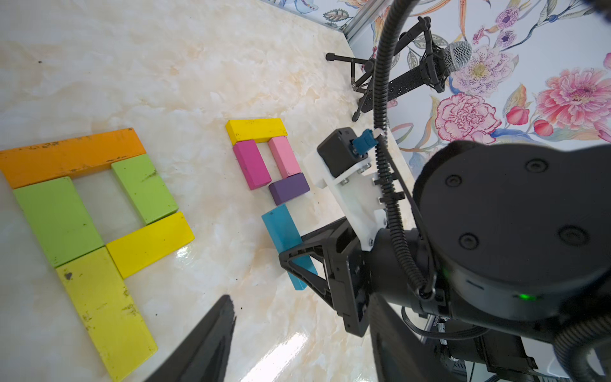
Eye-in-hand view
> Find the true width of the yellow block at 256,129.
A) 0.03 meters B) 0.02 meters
A
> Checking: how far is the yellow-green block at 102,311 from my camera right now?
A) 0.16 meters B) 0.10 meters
A
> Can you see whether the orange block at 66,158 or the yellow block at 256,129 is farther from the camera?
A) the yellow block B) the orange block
A
